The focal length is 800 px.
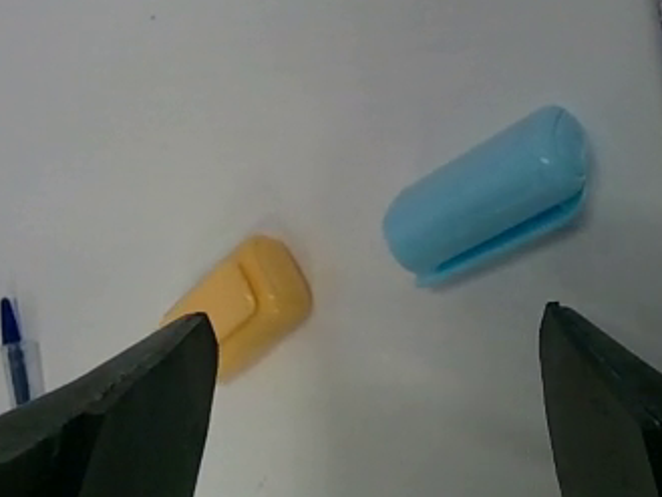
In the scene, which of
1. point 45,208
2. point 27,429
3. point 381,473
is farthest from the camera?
point 45,208

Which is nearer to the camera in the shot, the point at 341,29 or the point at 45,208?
the point at 341,29

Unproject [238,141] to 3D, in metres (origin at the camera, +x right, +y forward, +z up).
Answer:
(-0.023, 0.207, 0.027)

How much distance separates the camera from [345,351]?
0.628 feet

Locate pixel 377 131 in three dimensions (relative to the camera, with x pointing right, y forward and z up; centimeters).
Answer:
(1.1, 18.1, 2.7)

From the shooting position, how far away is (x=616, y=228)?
149mm

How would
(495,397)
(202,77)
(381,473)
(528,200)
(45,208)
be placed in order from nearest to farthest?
(528,200), (495,397), (381,473), (202,77), (45,208)

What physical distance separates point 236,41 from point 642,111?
0.347 feet

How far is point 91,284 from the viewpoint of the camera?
0.816 ft

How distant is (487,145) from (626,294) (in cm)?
3.9

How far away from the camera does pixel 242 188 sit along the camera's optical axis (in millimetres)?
208

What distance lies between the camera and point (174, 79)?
0.22m

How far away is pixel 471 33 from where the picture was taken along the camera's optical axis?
16.4 cm

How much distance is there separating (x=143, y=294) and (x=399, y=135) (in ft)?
0.32

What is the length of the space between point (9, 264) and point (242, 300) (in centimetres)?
12.0

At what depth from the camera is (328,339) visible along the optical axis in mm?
194

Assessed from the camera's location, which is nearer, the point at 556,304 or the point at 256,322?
the point at 556,304

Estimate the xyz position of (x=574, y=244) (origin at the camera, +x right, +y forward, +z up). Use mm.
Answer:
(48, 154, 1)

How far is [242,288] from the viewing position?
0.19 meters

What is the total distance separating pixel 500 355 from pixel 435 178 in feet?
0.13

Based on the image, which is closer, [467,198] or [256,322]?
[467,198]

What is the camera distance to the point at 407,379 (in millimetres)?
181
